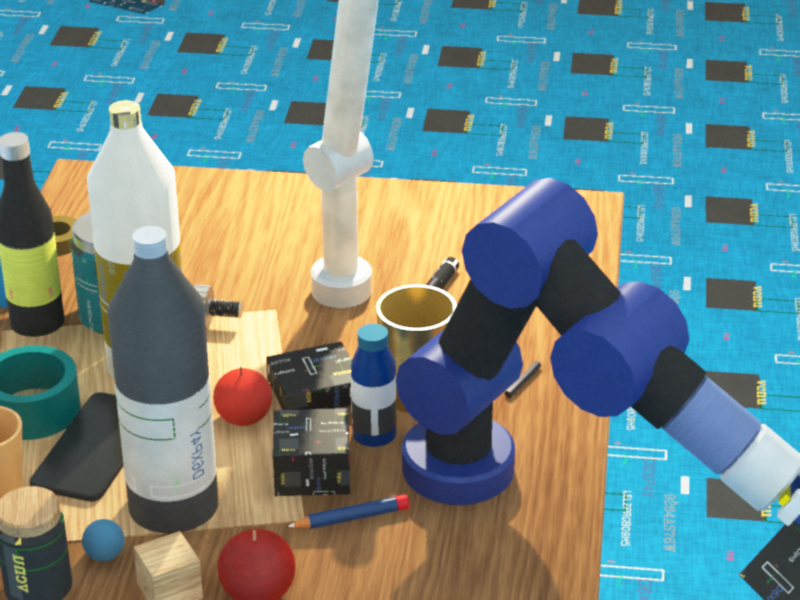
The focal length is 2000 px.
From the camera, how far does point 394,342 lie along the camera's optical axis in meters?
2.029

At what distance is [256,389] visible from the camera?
2.023 metres

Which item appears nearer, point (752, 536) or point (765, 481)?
point (765, 481)

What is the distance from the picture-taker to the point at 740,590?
9.598 feet

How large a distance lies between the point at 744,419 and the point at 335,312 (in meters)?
0.636

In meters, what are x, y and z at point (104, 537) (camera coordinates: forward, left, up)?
(1.860, 0.275, -0.221)

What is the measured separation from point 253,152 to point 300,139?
4.15 inches

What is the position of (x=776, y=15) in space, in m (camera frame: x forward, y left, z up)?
(4.487, -0.846, 0.640)

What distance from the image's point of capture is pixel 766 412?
129.07 inches

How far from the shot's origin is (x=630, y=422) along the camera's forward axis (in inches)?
128.28

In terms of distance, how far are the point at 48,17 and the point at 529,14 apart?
108.4 centimetres

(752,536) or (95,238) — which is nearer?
(95,238)

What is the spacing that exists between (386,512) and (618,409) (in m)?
0.321

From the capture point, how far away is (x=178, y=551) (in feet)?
5.990

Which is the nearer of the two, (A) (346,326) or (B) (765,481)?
(B) (765,481)

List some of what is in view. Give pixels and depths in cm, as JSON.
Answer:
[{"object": "bottle", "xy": [373, 388], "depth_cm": 198.3}, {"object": "jar", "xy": [33, 546], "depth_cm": 178.2}]

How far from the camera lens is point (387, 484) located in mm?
1976

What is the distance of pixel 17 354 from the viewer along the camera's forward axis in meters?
2.077
